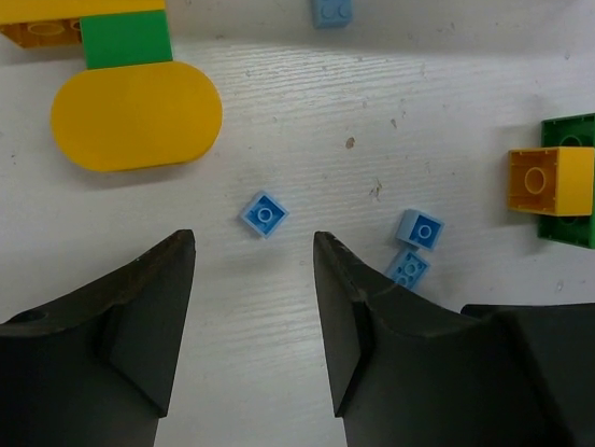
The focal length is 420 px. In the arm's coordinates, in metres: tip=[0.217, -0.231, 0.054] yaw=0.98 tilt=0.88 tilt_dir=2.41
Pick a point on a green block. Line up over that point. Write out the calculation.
Green block: pixel (126, 38)
Spot straight below the gripper: (247, 228)
Error right in the image ≈ -0.047 m
Error up in the image ≈ 0.073 m
Image right, in the arm's axes = (cos(yaw), sin(yaw)) = (cos(0.98), sin(0.98)) = (0.557, 0.830)
Image up, in the arm's axes = (-sin(yaw), cos(yaw)) = (-0.830, 0.557)
Move = error right × image right + error up × image up = -0.047 × (0.557, 0.830) + 0.073 × (-0.830, 0.557) = (-0.087, 0.002) m
Goal = tip + move = (0.217, -0.231) + (-0.087, 0.002) = (0.130, -0.229) m
Distance to move = √((-0.087)² + 0.002²) = 0.087 m
Lined up to begin with (within 0.02 m)? 0.087 ≥ 0.02, so no
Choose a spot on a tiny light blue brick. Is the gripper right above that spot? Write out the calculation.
Tiny light blue brick: pixel (420, 231)
Spot straight below the gripper: (247, 228)
Error right in the image ≈ 0.082 m
Error up in the image ≈ -0.003 m
Image right, in the arm's axes = (cos(yaw), sin(yaw)) = (cos(0.98), sin(0.98)) = (0.557, 0.830)
Image up, in the arm's axes = (-sin(yaw), cos(yaw)) = (-0.830, 0.557)
Move = error right × image right + error up × image up = 0.082 × (0.557, 0.830) + (-0.003) × (-0.830, 0.557) = (0.048, 0.066) m
Goal = tip + move = (0.217, -0.231) + (0.048, 0.066) = (0.265, -0.165) m
Distance to move = √(0.048² + 0.066²) = 0.082 m
Lined up (within 0.02 m)? 0.082 ≥ 0.02, so no
